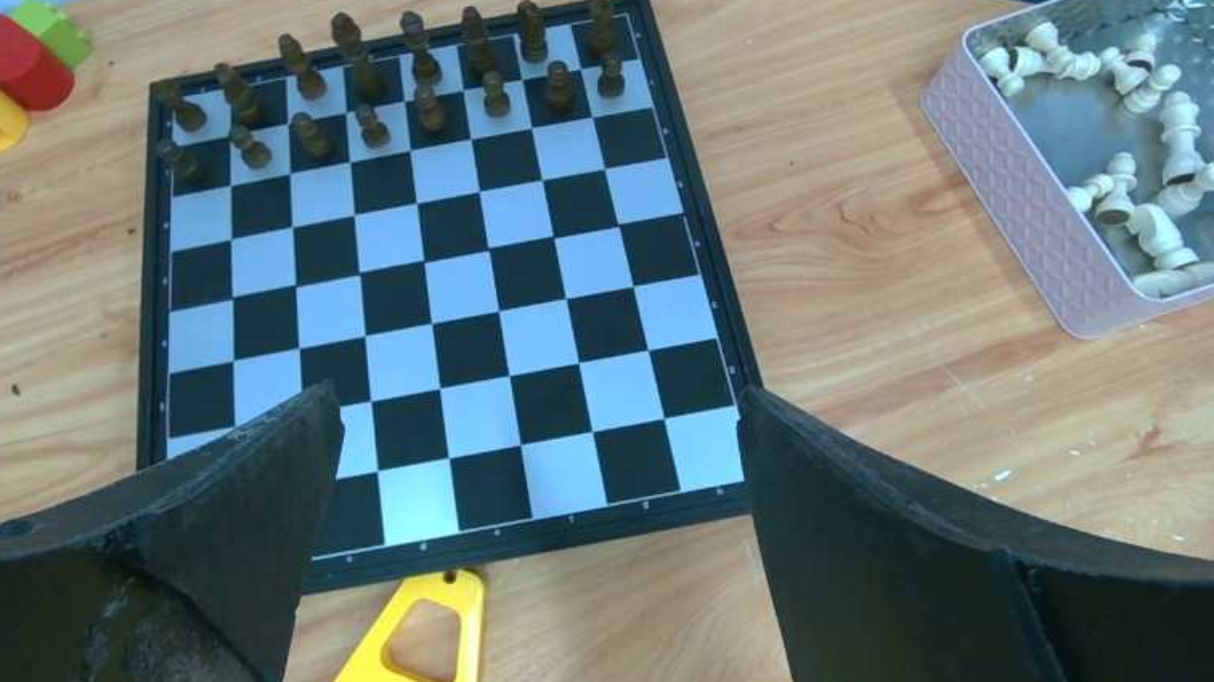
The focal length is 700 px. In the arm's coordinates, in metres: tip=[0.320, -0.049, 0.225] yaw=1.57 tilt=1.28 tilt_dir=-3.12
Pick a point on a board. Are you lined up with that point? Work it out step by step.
Board: at (469, 270)
Going straight down, the gripper lands at: (580, 513)
Offset right in the image: about -0.056 m
Offset up in the image: about 0.126 m
Image right, in the arm's axes = (cos(yaw), sin(yaw)) = (cos(1.57), sin(1.57)) = (0.001, 1.000)
Image up, in the arm's axes = (-sin(yaw), cos(yaw)) = (-1.000, 0.001)
Move = offset right * image right + offset up * image up = -0.056 * (0.001, 1.000) + 0.126 * (-1.000, 0.001) = (-0.126, -0.056) m
New position = tip + move = (0.320, -0.049) + (-0.126, -0.056) = (0.194, -0.105) m
Length of the move = sqrt((-0.126)^2 + (-0.056)^2) = 0.138 m
Lined up (within 0.02 m)? 0.138 >= 0.02, so no
